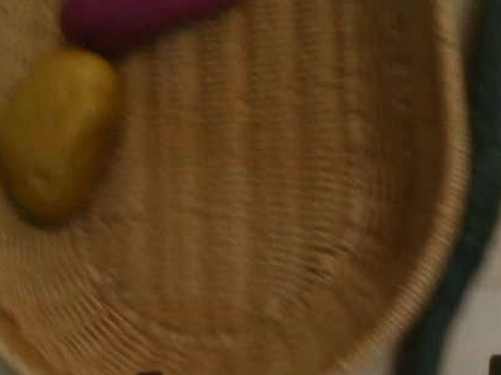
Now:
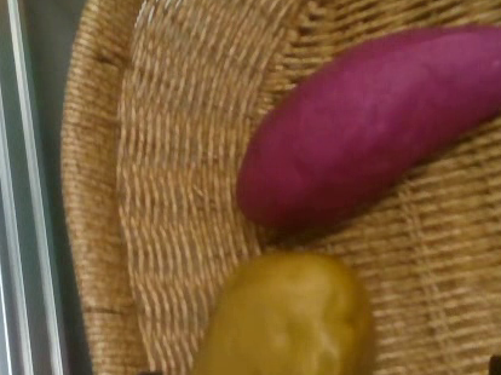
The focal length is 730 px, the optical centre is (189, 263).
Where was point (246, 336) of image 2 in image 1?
[42, 91]
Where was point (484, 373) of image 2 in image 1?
[179, 159]
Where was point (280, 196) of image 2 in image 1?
[87, 17]
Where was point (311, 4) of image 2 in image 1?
out of view
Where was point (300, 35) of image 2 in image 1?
out of view
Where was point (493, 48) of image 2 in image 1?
out of view
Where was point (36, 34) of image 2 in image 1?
out of view
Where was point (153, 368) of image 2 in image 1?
out of view
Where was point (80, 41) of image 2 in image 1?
out of view
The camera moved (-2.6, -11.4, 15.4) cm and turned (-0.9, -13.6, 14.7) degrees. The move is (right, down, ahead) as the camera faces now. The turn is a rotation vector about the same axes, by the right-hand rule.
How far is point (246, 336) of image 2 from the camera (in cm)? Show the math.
Match in image 1: (42, 91)
Lens distortion: small
Without the rotation = (42, 91) rotated by (0.9, 13.6, -14.7) degrees = (176, 104)
Shift in y = 104 − 336 = -232 px
Pixels from centre = 104 − 263 = -159 px
Depth = (focal length × move down − pixels from centre × move ahead) / shift = (730 × (-11.4) − (-159) × 15.4) / (-232) = (-8322 − (-2448.6)) / (-232) = -5873.4 / (-232) = 25.3 cm
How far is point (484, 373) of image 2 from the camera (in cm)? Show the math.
Match in image 1: (179, 159)
Lens distortion: small
Without the rotation = (179, 159) rotated by (0.9, 13.6, -14.7) degrees = (325, 129)
Shift in y = 129 − 373 = -244 px
Pixels from centre = 129 − 263 = -134 px
Depth = (focal length × move down − pixels from centre × move ahead) / shift = (730 × (-11.4) − (-134) × 15.4) / (-244) = (-8322 − (-2063.6)) / (-244) = -6258.4 / (-244) = 25.6 cm
